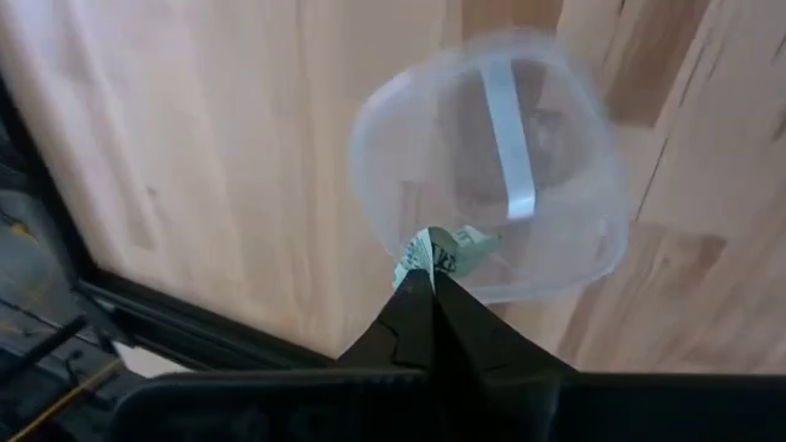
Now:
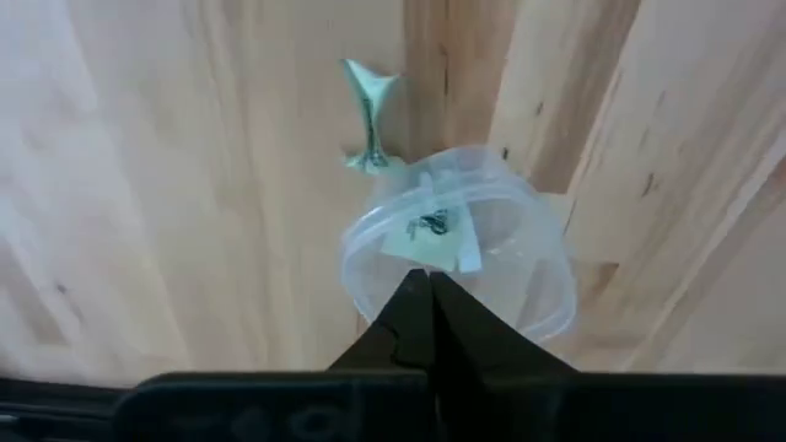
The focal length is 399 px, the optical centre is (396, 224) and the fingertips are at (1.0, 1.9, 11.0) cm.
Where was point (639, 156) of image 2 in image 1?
[773, 68]
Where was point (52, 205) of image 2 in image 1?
[148, 107]
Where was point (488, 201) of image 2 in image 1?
[551, 119]
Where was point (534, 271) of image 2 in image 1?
[600, 227]
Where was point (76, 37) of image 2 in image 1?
out of view
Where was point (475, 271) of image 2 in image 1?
[526, 217]
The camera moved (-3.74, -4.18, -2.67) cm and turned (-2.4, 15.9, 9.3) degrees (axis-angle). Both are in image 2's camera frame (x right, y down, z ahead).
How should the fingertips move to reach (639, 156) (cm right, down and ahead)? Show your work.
In image 1: (773, 68)
Lens distortion: small
Without the rotation = (773, 68) rotated by (2.4, -15.9, -9.3) degrees = (584, 36)
Parallax in y = 36 - 156 = -120 px
Pixels from centre = 36 - 224 = -188 px
Depth = (focal length · move down - pixels from centre · move ahead) / parallax = (399 · (-4.18) - (-188) · (-2.67)) / (-120) = (-1667.82 - 501.96) / (-120) = -2169.78 / (-120) = 18.1 cm
Right of the camera = (x - centre x) · depth / focal length = (639 - 396) · 18.1 / 399 = 11.0 cm
Down from the camera = (y - centre y) · depth / focal length = (156 - 224) · 18.1 / 399 = -3.1 cm
From the fingertips = (right, down, depth) - fingertips = (11.0, -3.1, 18.1) - (1.0, 1.9, 11.0) = (10.0, -5.0, 7.1) cm
Is that point where the fingertips would close? no
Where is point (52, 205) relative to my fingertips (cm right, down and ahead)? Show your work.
In image 1: (148, 107)
Lens distortion: small
Without the rotation = (148, 107) rotated by (2.4, -15.9, -9.3) degrees = (-73, 118)
Parallax in x = -73 - 52 = -125 px
Pixels from centre = -73 - 396 = -469 px
Depth = (focal length · move right - pixels from centre · move ahead) / parallax = (399 · (-3.74) - (-469) · (-2.67)) / (-125) = (-1492.26 - 1252.23) / (-125) = -2744.49 / (-125) = 22.0 cm
Right of the camera ≈ -19.3 cm
Down from the camera ≈ -1.1 cm
From the fingertips = (right, down, depth) - fingertips = (-19.3, -1.1, 22.0) - (1.0, 1.9, 11.0) = (-20.3, -3.0, 11.0) cm
Is that point where the fingertips would close? no
